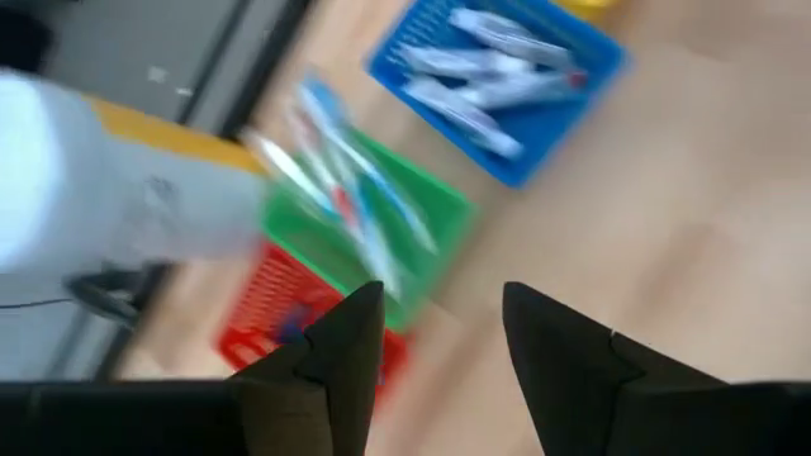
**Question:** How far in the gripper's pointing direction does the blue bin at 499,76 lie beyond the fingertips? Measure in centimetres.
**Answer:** 23.8 centimeters.

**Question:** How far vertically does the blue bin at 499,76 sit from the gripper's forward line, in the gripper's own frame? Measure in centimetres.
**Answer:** 6.0 centimeters up.

